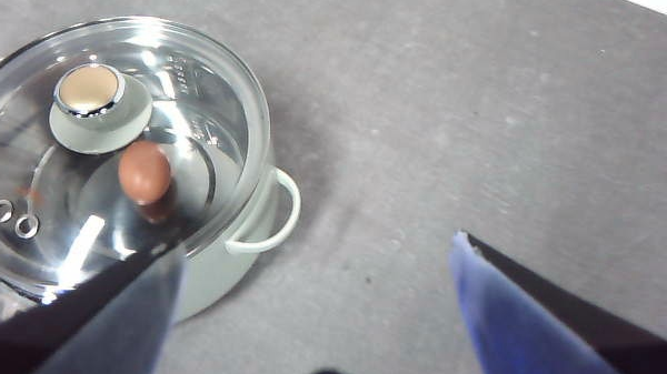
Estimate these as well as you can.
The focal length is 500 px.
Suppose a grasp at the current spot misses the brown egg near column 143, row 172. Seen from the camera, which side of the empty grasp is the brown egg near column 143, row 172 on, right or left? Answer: left
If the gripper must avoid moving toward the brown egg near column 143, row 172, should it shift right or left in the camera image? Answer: right
